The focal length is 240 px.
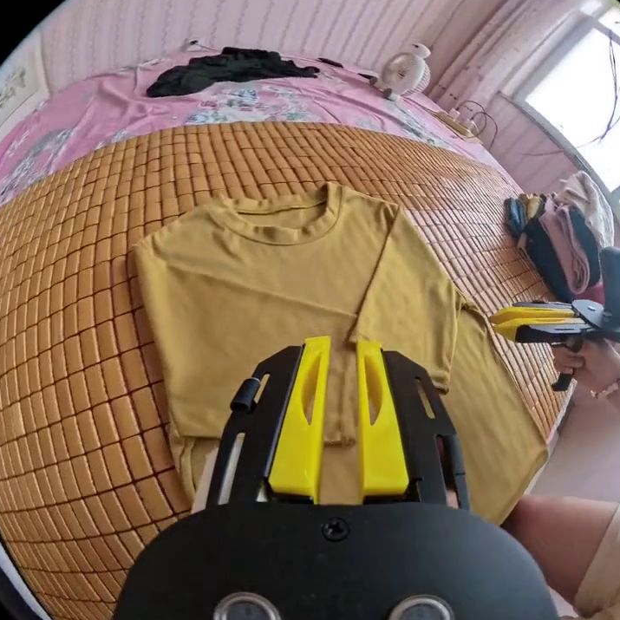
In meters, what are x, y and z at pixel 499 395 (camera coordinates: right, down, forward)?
(0.303, 0.132, 0.298)

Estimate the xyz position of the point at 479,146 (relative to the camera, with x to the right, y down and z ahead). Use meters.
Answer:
(0.879, -0.947, 0.978)

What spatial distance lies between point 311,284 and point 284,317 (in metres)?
0.06

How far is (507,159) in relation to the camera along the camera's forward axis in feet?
4.05

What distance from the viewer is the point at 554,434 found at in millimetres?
300

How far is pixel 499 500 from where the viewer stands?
0.22 metres

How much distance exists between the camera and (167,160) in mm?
347

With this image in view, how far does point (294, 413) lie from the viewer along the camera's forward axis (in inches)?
3.14

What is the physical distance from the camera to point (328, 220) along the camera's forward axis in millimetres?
359

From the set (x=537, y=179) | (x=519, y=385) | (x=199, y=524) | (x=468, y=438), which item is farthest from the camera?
(x=537, y=179)

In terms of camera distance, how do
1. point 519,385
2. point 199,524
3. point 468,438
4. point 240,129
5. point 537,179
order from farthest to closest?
point 537,179 > point 240,129 > point 519,385 > point 468,438 > point 199,524

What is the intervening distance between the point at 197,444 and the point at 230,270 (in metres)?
0.19

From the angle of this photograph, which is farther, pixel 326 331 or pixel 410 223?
pixel 410 223

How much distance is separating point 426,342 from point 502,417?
0.19m

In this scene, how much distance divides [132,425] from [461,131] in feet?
5.32

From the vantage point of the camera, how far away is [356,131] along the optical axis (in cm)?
55.0

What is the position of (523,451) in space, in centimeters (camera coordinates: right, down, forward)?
(35.5, 23.2, 26.1)

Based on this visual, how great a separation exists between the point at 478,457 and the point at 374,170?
0.56m

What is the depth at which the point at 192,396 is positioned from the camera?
0.697 ft

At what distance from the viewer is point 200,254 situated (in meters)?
0.28

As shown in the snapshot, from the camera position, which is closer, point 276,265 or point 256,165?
point 276,265

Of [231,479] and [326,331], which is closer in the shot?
[231,479]

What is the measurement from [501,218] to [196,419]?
894mm
